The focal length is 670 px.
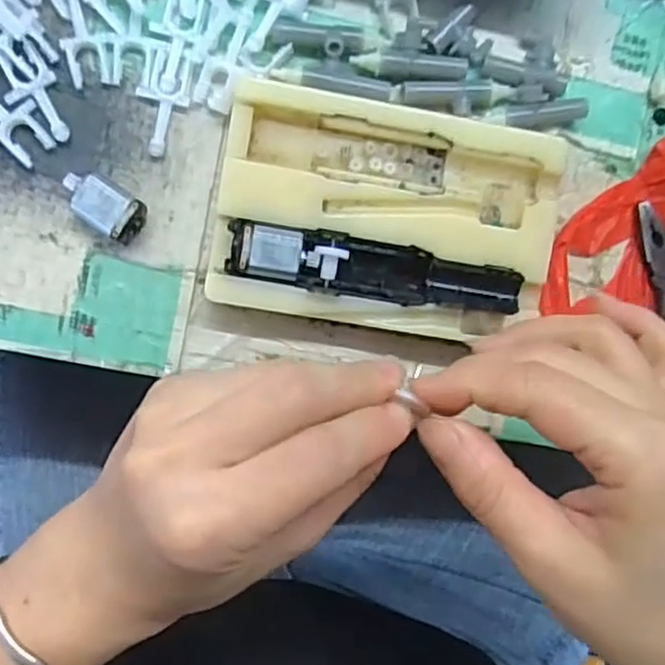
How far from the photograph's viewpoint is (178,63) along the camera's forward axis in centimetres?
27.5

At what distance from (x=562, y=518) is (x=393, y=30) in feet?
0.675

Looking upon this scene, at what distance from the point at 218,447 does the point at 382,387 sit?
0.054 metres

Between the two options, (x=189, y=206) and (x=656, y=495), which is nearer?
(x=656, y=495)

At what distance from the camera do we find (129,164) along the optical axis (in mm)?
278

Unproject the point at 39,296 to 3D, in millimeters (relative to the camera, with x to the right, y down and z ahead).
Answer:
(-121, -15, 278)

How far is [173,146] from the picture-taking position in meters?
0.279

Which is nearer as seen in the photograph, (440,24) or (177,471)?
(177,471)

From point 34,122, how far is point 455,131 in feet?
0.557

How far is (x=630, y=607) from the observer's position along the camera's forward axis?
18.0 cm

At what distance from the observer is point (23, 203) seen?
275 mm

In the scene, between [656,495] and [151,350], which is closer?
[656,495]

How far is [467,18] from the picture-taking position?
281 millimetres

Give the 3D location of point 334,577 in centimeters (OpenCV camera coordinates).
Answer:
(0.1, 14.4, 39.5)

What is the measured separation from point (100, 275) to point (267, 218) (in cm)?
7.6

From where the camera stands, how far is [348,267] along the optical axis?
27.7 centimetres

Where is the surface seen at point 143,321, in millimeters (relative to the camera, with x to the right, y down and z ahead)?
(-80, -5, 283)

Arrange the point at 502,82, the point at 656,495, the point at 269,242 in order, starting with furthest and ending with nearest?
the point at 502,82, the point at 269,242, the point at 656,495

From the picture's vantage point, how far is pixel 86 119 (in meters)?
0.276

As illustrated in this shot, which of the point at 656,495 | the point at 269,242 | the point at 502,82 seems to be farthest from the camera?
the point at 502,82

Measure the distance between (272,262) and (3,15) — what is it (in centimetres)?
14.2

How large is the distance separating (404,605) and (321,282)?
0.227m

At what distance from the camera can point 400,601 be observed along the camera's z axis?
401mm
